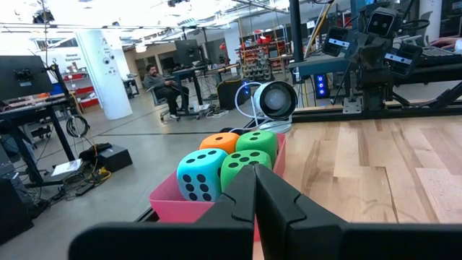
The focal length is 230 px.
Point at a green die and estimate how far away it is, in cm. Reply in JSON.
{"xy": [246, 157], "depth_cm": 38.9}
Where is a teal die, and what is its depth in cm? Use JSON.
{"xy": [199, 166], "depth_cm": 39.9}
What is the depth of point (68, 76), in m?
5.327
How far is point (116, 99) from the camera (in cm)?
538.4
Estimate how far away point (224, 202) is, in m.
0.069
